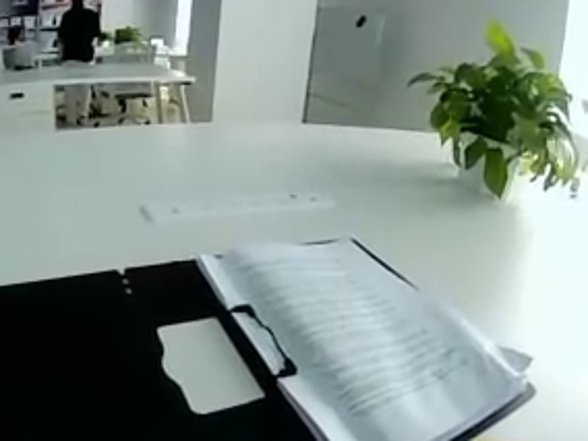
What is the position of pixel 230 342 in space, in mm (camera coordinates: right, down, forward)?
(-53, 104, 358)

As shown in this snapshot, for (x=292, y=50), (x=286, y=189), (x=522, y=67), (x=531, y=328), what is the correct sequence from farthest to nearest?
(x=292, y=50), (x=522, y=67), (x=286, y=189), (x=531, y=328)

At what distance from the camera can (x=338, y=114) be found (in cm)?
369.4

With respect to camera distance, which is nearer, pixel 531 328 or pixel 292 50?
pixel 531 328

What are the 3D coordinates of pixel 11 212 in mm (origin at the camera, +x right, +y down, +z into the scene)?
(-402, -20, 533)

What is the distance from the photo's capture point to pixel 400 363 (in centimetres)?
35.0

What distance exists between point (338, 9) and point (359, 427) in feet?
12.240

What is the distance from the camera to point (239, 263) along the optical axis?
0.462 metres

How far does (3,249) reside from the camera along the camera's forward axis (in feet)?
1.433

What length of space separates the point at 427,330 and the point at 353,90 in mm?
3331

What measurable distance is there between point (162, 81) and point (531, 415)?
98.99 inches

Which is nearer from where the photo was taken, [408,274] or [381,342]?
[381,342]

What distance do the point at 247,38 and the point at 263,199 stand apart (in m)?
2.444

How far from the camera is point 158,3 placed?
6228mm

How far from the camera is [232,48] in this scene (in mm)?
2773

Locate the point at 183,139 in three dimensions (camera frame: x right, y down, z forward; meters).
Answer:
(-0.252, -0.190, 0.979)

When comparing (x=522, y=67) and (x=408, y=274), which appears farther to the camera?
(x=522, y=67)

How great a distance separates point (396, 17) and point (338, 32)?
584 millimetres

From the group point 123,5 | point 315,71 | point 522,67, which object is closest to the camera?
point 522,67

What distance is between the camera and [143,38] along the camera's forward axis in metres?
4.739

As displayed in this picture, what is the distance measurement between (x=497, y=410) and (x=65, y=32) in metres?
4.732

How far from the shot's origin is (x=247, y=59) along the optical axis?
2.856m

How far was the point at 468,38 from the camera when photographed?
258.2 centimetres
